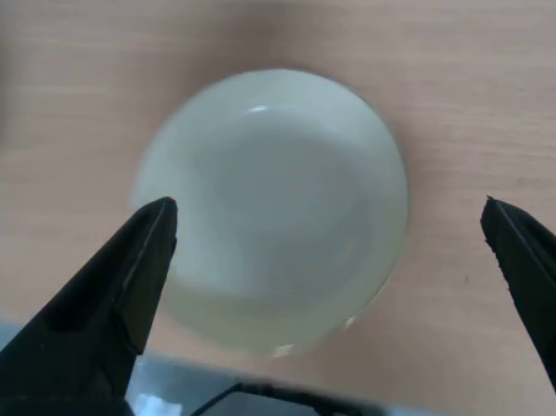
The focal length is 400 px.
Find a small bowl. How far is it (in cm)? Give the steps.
Pixel: (274, 203)
Endpoints: (240, 73), (311, 346)
Size in pixels = √((311 − 240)² + (346 − 73)²) = 282 px
Physical size ≈ 15.4 cm
Distance from the camera = focal length × physical size / size in pixels = 400 × 15.4 / 282 = 21.8 cm
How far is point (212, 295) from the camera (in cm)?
20.1
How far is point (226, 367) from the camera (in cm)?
19.0
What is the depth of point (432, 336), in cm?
17.7
